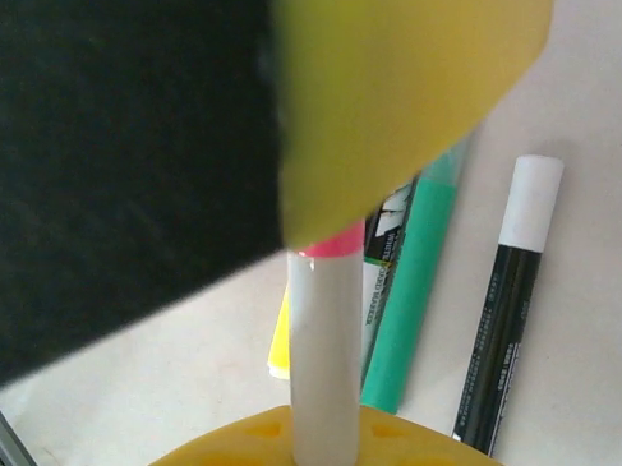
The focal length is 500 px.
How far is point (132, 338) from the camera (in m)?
0.310
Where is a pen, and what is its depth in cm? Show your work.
Pixel: (535, 180)
Opposite edges: (486, 298), (527, 308)
Apparent span = sqrt((527 - 486)^2 + (308 - 298)^2) = 42 px
Real span: about 1.4 cm
Depth = focal length * real span / apparent span = 500 * 1.4 / 42 = 16.7 cm
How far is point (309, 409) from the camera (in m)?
0.068
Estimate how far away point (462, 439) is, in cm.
17.4
